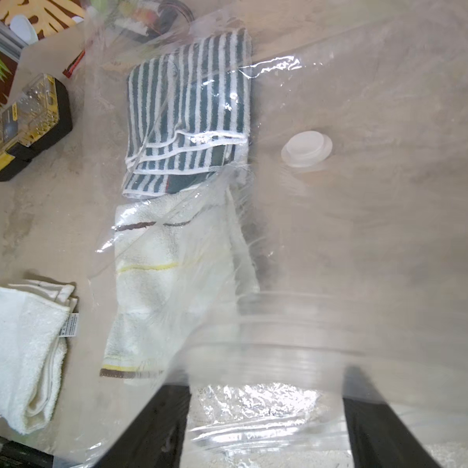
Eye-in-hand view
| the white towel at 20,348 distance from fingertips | 43 centimeters. |
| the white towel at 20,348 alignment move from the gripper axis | 33 centimeters left, 20 centimeters down. |
